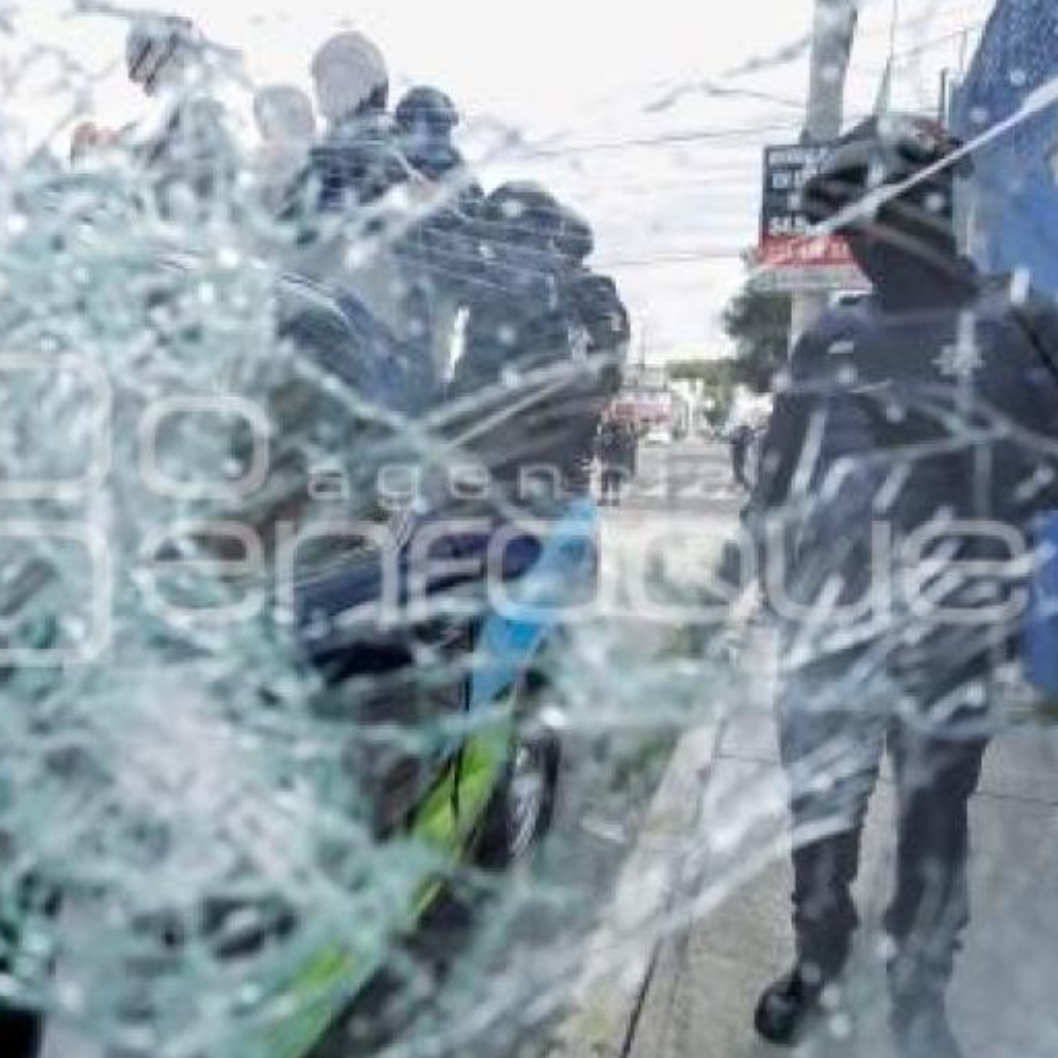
Q: How far does the camera sit from the black helmet at (x=887, y=168) (metres)?
A: about 3.82 metres
Q: Tell me if the dark jacket at (x=928, y=449) is farther away than the spot at pixel (x=350, y=412).
A: yes
Q: Please tell me the depth of the spot at pixel (x=147, y=833) as seen from the camera. In metres, please.
A: about 2.89 metres
Q: So how far away from us is the spot at pixel (x=238, y=759) in this picture (metres)?
A: about 2.98 metres
Q: Does the spot at pixel (x=327, y=773) fall at a range of less than 1 metre from the camera?
A: no
Q: Next, the distance between the dark jacket at (x=928, y=449) and the spot at pixel (x=327, y=773). In metres, please.
A: about 1.33 metres
